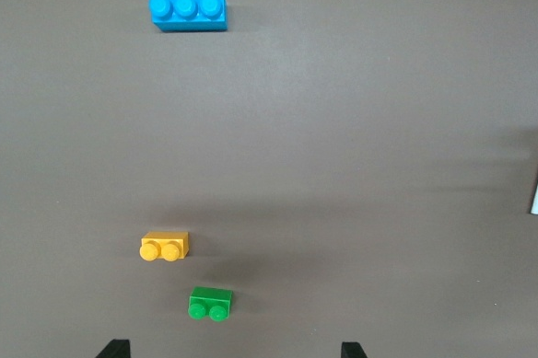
From the jaws, the yellow block near column 164, row 246 is off to the left as seen in the photo.
Sliding the green brick near column 211, row 303 over to the yellow block near column 164, row 246 would move it in the image in this vertical direction: up.
Horizontal centring requires the blue brick near column 188, row 10 to move toward the right.
To get the blue brick near column 188, row 10 to the position of the green brick near column 211, row 303, move it in camera terms 0.016 m right, 0.393 m down and 0.097 m forward.
